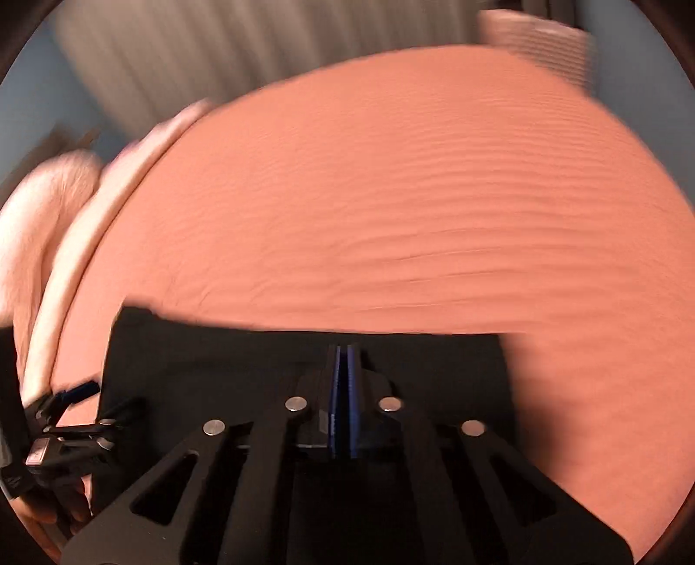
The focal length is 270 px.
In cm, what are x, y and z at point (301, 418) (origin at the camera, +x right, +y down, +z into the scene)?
(-1.4, 4.3, 7.4)

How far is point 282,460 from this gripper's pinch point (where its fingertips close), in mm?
76

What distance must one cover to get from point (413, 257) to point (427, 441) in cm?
9.4

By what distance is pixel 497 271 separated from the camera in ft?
0.380

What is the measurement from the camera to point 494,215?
0.434ft

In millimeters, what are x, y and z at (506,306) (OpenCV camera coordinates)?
(74, 12, 106)

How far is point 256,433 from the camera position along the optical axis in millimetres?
65

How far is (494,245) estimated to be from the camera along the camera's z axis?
12.3 centimetres

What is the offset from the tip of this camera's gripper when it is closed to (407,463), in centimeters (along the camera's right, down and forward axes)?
(1.4, 1.0, -7.5)

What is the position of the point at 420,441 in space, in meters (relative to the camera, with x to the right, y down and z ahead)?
(0.020, 0.044, 0.061)

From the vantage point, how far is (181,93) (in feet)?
3.464

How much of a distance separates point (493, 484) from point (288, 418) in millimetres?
61

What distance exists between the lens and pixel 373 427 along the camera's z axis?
72 mm

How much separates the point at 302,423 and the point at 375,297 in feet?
0.240

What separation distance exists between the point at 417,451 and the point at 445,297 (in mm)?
76

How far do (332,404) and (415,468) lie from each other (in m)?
0.036

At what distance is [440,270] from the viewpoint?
0.415 ft

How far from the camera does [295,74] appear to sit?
1.026 meters

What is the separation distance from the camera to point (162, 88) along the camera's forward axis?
3.269ft

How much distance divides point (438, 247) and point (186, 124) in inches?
32.28
